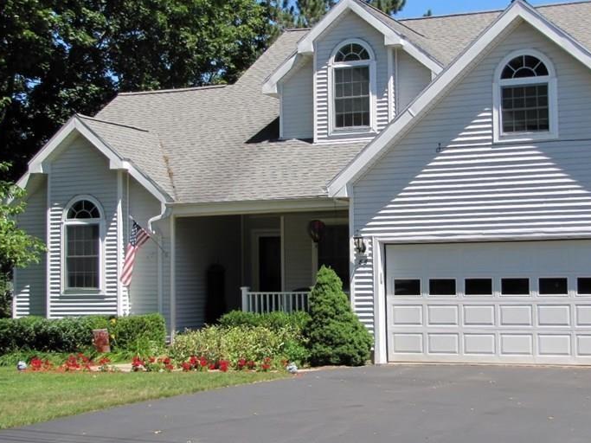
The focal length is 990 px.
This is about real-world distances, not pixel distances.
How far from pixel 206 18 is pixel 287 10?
15.8 meters

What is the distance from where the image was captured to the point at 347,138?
73.4ft

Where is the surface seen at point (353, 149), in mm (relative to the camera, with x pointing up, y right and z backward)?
(1622, 1301, -22065)

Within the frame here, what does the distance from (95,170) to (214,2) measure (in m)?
12.4

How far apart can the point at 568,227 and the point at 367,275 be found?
13.2 ft

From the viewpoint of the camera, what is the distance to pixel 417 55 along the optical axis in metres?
21.7

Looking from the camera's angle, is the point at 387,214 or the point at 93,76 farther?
the point at 93,76

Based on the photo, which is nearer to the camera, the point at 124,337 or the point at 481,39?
the point at 481,39

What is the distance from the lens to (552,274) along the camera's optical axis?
1785 cm

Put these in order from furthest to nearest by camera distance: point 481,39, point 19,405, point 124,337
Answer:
point 124,337 > point 481,39 > point 19,405

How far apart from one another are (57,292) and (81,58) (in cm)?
1121

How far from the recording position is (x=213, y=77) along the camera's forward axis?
36.5 m

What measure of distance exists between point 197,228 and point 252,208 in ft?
9.63

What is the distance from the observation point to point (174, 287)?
22.8m

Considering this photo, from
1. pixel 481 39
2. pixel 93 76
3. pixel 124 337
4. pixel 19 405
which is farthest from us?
pixel 93 76

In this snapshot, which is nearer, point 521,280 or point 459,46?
point 521,280

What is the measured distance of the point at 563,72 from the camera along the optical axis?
17.6 meters

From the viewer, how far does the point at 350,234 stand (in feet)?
63.6

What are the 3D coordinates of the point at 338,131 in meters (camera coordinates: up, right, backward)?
(2.07, 0.99, -22.48)

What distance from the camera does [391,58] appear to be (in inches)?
866

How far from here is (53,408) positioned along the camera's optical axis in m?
13.6

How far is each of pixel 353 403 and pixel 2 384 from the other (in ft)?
22.8

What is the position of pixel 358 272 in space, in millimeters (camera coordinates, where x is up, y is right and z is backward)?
(-993, 1240, -19305)
